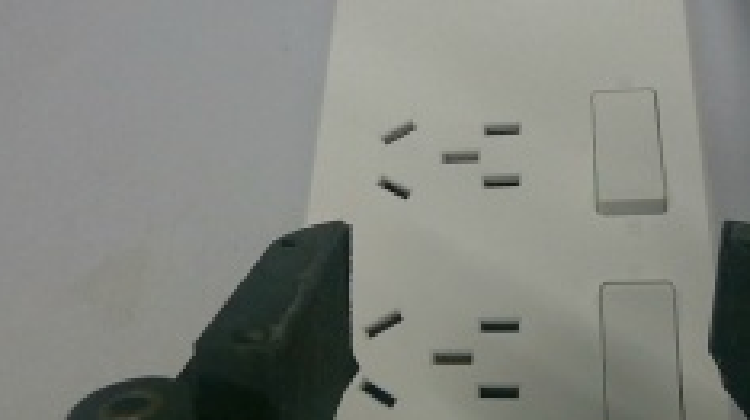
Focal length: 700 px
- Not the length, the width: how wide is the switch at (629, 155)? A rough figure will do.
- It's about 13 mm across.
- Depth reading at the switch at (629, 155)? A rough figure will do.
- 143 mm, roughly.
